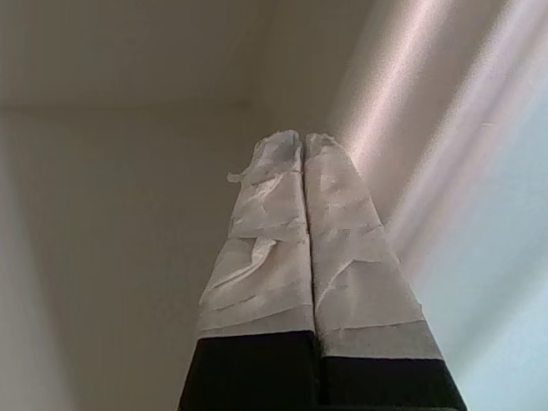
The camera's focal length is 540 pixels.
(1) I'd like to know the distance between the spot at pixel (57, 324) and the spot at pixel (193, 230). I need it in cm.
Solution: ~18.7 cm
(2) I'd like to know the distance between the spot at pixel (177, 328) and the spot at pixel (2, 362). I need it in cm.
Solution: ~14.7 cm
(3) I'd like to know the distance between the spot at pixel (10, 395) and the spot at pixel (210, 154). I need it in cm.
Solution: ~38.3 cm
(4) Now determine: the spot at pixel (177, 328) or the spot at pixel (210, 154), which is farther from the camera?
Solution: The spot at pixel (210, 154)
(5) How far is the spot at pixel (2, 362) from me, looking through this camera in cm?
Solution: ~41.8 cm
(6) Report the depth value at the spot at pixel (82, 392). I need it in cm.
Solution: ~42.0 cm
